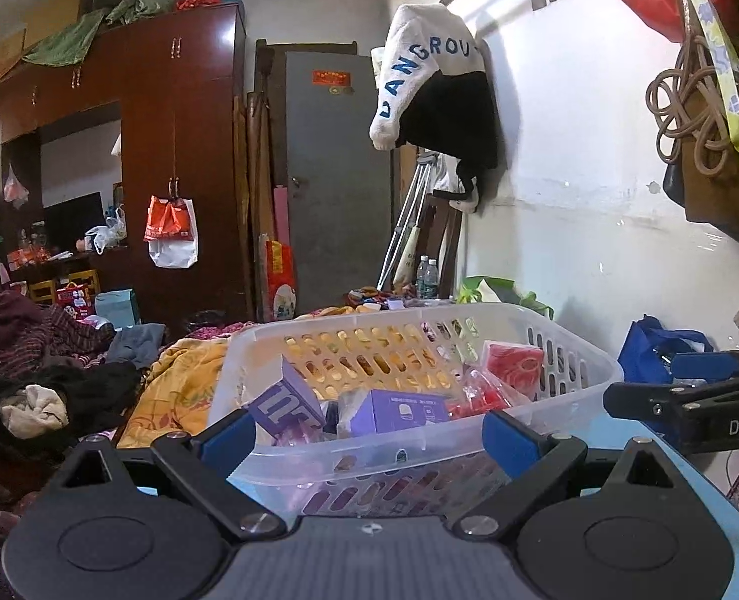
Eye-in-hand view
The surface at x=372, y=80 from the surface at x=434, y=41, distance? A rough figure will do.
roughly 1467 mm
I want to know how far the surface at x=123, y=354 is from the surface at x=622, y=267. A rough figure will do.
roughly 1539 mm
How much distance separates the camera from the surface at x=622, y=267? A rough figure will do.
roughly 751 mm
